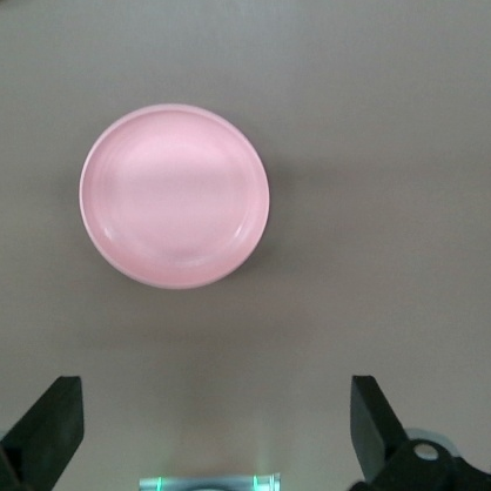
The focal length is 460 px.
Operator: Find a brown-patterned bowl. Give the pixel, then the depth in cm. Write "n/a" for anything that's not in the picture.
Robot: n/a
